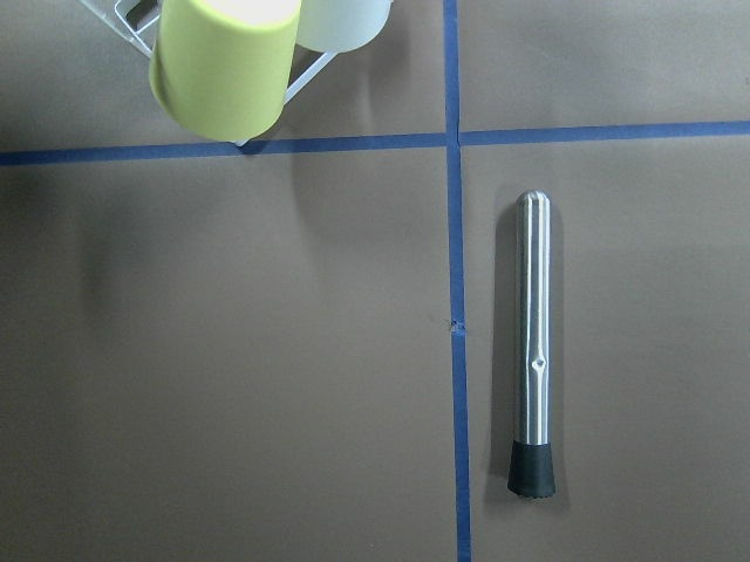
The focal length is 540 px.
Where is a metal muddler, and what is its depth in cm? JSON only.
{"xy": [532, 477], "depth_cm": 36.7}
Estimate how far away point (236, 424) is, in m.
0.399
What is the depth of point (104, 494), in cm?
40.4
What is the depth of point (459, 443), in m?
0.392
